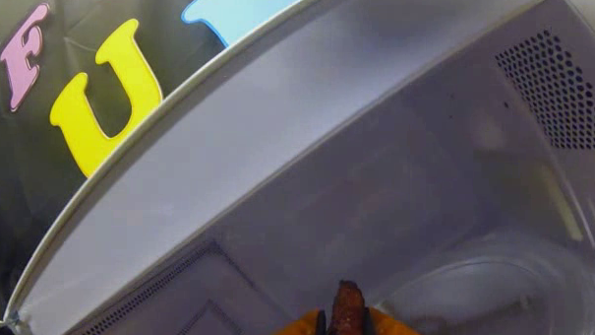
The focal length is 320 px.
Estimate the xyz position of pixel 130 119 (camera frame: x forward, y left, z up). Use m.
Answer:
(0.521, 0.304, 0.100)

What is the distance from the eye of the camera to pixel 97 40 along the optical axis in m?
0.555

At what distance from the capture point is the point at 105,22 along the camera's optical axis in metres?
0.556

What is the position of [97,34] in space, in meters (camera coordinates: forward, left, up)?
(0.557, 0.456, 0.338)

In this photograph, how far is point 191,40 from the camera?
0.504 m

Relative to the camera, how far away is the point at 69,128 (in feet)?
1.812

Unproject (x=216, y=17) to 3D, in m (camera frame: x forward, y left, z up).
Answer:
(0.495, 0.149, 0.299)

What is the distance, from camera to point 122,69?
531mm

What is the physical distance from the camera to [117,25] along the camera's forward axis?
546 millimetres

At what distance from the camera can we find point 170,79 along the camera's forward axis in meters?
0.508

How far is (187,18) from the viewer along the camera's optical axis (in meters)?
0.508

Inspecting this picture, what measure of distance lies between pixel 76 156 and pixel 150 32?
1.024 feet

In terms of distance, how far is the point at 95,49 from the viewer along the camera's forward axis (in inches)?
21.78
